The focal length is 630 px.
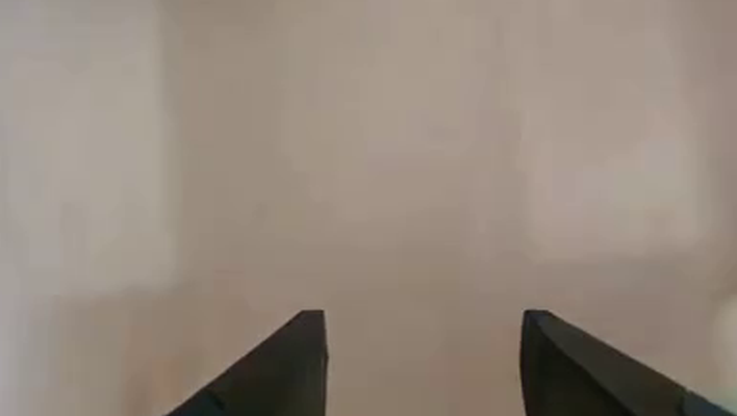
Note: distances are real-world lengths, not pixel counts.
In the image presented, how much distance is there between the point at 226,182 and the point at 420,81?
0.06 meters

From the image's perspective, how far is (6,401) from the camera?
0.17 metres

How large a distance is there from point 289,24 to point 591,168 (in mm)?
89

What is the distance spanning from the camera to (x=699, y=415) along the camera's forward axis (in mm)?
66

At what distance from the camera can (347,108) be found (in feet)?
0.55

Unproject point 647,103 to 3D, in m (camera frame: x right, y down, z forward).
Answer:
(0.072, -0.027, 0.162)

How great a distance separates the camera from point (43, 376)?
0.17 m

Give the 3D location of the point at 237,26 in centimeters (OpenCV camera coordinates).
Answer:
(-3.6, -5.0, 17.4)

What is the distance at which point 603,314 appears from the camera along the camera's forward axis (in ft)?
0.51

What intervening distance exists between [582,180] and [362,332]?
0.07 metres

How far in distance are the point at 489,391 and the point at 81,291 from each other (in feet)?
0.37

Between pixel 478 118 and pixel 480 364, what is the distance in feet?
0.21

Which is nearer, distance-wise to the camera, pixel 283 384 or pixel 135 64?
pixel 283 384

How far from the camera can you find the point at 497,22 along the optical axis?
16.8 centimetres

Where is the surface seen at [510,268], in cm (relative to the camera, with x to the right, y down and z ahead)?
(3.6, 1.6, 16.0)

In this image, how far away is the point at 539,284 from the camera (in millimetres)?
158

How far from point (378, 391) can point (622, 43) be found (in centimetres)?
11.0

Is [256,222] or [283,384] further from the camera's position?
[256,222]

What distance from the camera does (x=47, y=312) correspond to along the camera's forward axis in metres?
0.17

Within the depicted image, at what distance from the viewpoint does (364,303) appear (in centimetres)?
16.2
